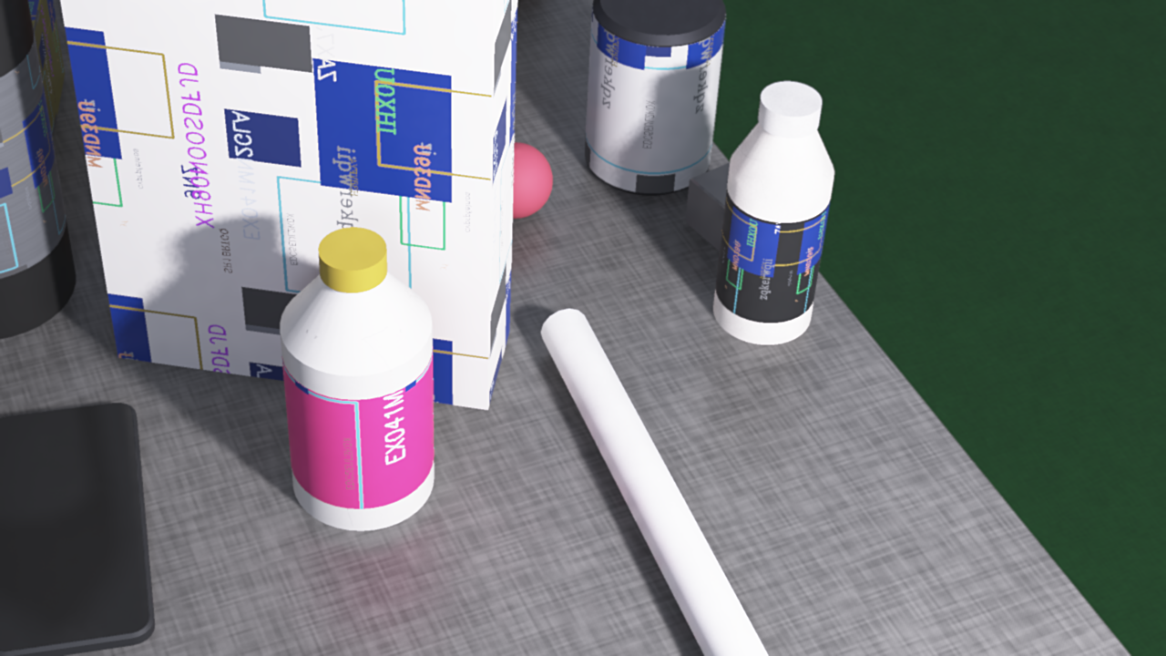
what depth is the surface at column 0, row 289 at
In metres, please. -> Measured from the camera, the surface at column 0, row 289 is 0.993 meters away.
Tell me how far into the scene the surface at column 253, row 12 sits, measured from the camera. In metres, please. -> Looking through the camera, the surface at column 253, row 12 is about 0.850 meters away.
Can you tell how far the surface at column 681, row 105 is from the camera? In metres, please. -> The surface at column 681, row 105 is at a depth of 1.082 meters.
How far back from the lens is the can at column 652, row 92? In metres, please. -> The z-distance from the camera to the can at column 652, row 92 is 1.073 meters.
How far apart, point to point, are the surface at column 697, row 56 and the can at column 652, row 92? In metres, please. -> In the real scene, the surface at column 697, row 56 and the can at column 652, row 92 are separated by 0.032 meters, point to point.
